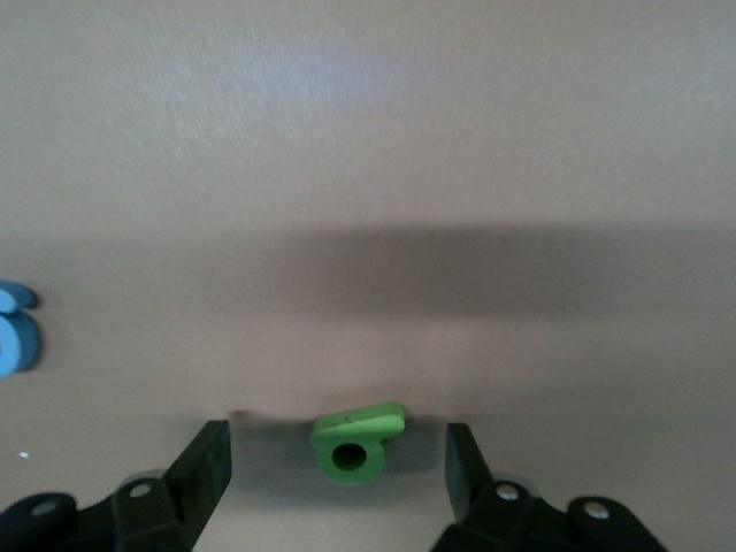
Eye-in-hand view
Work out how far the spot at pixel 30,503 is from the camera's viewpoint. Measure in cm.
Maybe 10.3 cm.
Where along the depth axis is the spot at pixel 20,487, counting from the camera in cm?
Estimated at 16.7 cm.
Okay, the spot at pixel 592,501 versus the spot at pixel 336,290: which one's closer to the camera?
It's the spot at pixel 592,501.
Is the spot at pixel 374,488 set back farther from the camera than the spot at pixel 281,166? Return a boolean.
true
Say the depth of the spot at pixel 488,147. Measure in cm.
The depth is 13.7 cm.
